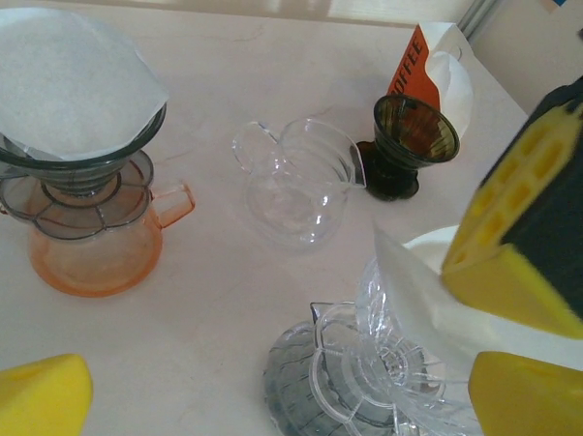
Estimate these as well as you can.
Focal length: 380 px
How far are the pincers' tips from the orange carafe at (94, 255)? No need to be exact.
The gap is 28cm.
Along the gripper's pointing direction, how far is the fingertip plane from the grey cone at (80, 174)? No need to be exact.
I'd say 12cm.
The grey cone at (80, 174) — how much sideways and how much up or down to line up? No need to be exact.
Shift 10cm to the left and 1cm up.
